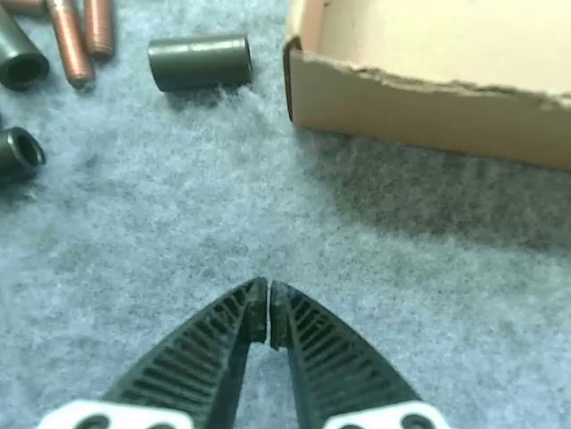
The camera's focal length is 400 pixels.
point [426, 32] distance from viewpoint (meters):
0.15
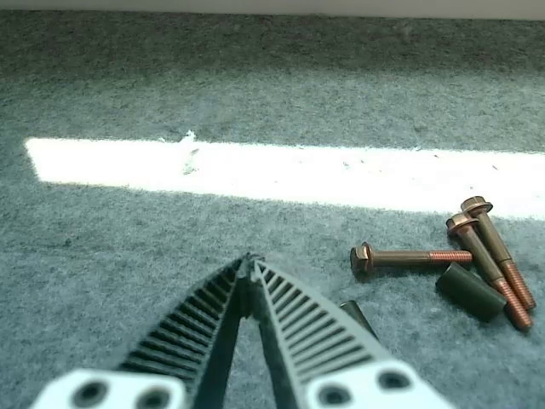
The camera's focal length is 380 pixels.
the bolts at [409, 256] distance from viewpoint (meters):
0.23
